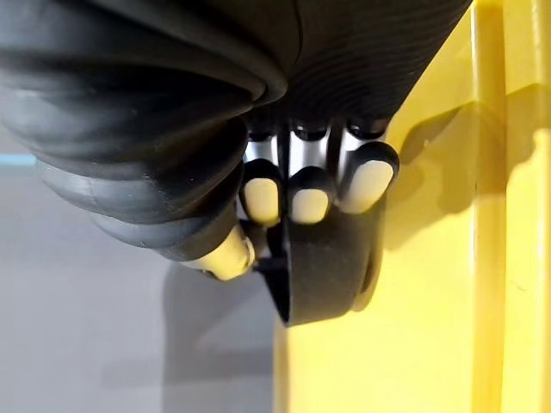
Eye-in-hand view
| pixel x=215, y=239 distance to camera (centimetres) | 7.7 |
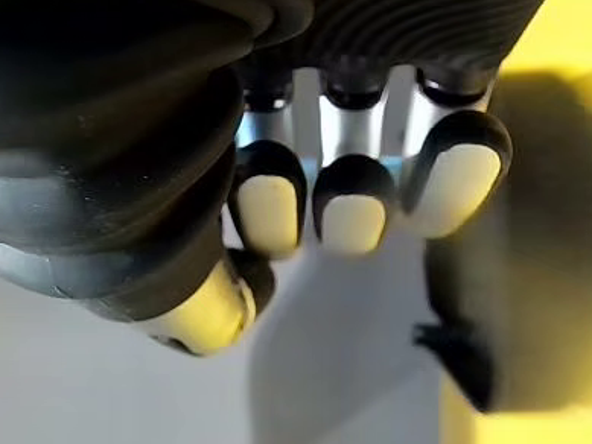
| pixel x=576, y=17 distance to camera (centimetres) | 15.5 |
